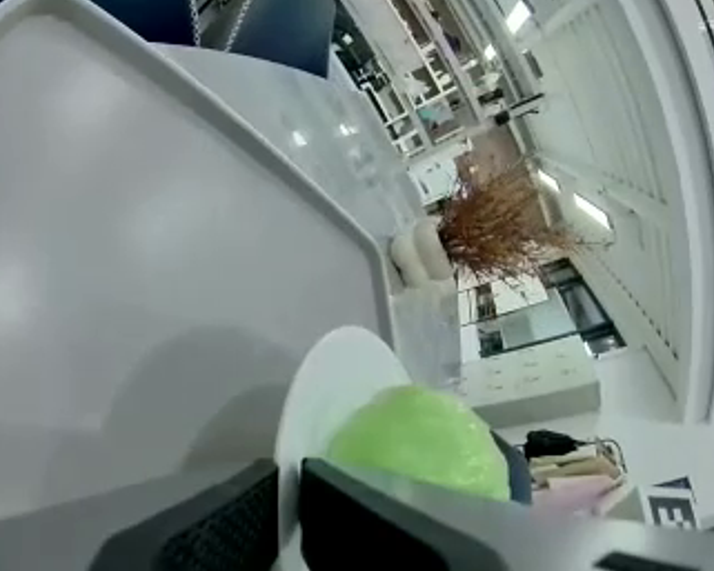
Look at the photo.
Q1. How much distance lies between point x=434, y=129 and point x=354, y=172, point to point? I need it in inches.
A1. 97.6 inches

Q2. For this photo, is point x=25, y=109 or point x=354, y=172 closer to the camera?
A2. point x=25, y=109

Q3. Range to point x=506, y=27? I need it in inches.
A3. 77.4 inches

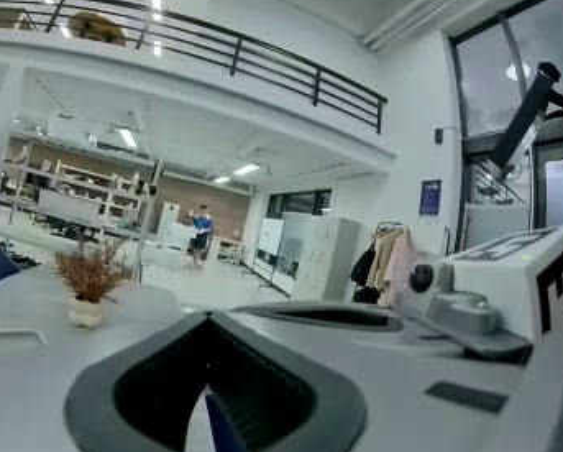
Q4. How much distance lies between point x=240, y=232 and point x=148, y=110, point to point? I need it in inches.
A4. 158.2 inches

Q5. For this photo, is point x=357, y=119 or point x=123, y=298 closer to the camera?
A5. point x=123, y=298

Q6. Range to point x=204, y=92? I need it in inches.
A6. 100.8 inches

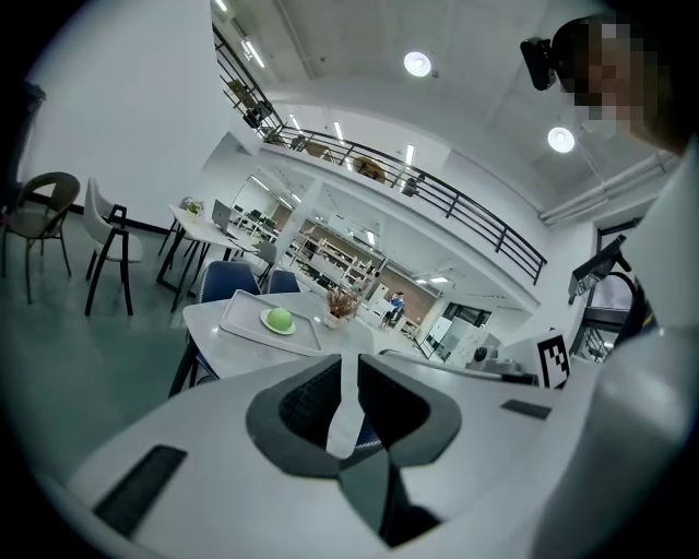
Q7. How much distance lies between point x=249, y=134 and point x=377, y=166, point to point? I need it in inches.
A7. 134.5 inches

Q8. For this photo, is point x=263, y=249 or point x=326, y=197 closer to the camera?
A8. point x=263, y=249

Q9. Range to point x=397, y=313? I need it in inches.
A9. 242.3 inches

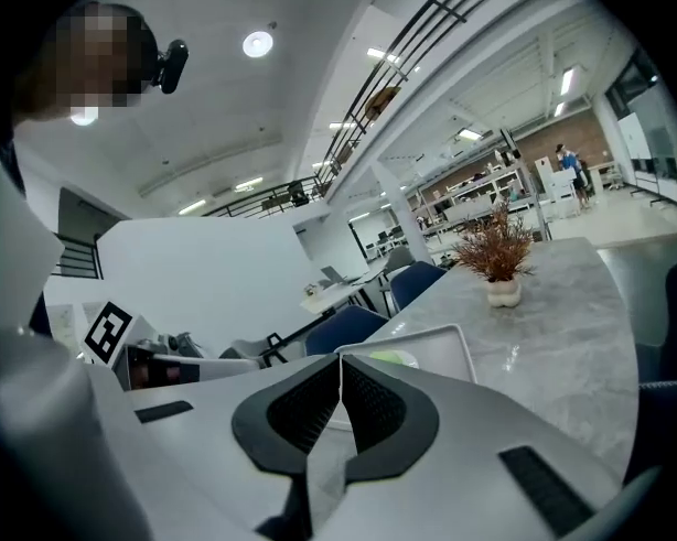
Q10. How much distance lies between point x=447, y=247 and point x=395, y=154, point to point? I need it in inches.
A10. 100.4 inches

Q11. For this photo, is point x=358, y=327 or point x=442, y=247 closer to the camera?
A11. point x=358, y=327

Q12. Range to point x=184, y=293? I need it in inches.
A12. 86.8 inches

